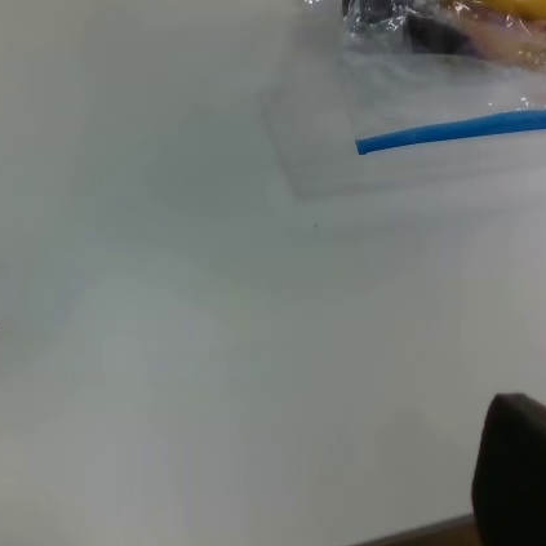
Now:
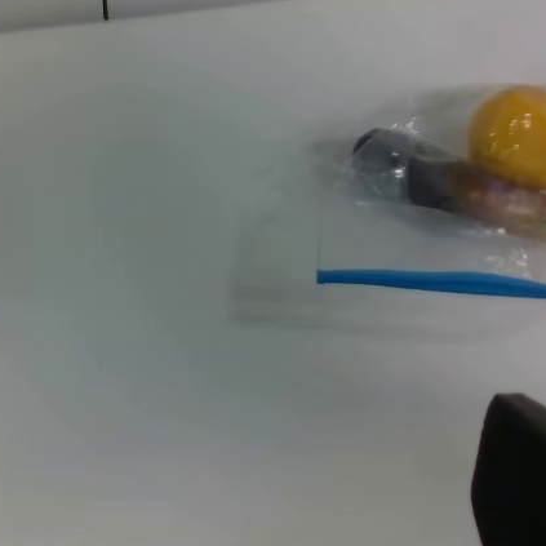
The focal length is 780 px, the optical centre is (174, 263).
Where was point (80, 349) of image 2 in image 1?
[49, 184]
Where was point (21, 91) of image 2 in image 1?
out of view
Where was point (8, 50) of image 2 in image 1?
out of view
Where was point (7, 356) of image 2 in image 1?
out of view
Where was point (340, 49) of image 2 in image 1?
out of view
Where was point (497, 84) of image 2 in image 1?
out of view
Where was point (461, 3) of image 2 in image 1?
out of view
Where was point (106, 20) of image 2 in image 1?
out of view
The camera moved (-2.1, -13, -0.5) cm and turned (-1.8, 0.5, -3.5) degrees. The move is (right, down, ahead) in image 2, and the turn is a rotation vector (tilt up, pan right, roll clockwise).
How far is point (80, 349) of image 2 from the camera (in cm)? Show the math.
Match in image 1: (49, 184)
Lens distortion: small
Without the rotation = (49, 184) rotated by (1.8, -0.5, 3.5) degrees = (47, 151)
Shift in y = 151 − 349 = -198 px
Pixels from centre = 151 − 263 = -112 px
Depth = (focal length × move down − pixels from centre × move ahead) / shift = (780 × (-13) − (-112) × (-0.5)) / (-198) = (-10140 − 56) / (-198) = -10196 / (-198) = 51.5 cm
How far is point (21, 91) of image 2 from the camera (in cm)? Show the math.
Match in image 1: out of view, so can't triangulate
Estimated depth ≈ 65.1 cm
